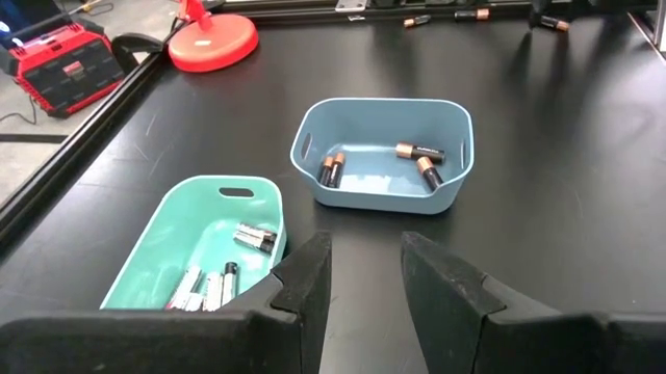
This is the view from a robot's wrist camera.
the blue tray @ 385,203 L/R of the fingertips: right
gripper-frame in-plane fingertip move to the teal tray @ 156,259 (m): left: 0.159, then down: 0.093
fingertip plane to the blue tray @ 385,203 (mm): 186
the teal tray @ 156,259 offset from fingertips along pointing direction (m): 0.144
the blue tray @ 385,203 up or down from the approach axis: down
